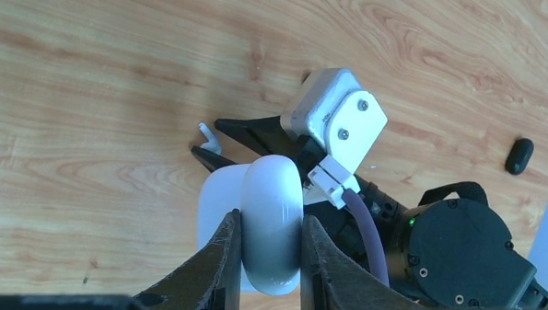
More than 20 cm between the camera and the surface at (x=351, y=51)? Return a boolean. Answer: True
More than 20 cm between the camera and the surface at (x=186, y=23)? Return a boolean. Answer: True
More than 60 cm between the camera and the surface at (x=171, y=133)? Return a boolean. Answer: False
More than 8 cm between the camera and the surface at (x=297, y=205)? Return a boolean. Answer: True
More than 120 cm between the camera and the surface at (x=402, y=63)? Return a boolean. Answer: False
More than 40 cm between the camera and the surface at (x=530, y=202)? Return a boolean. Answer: True
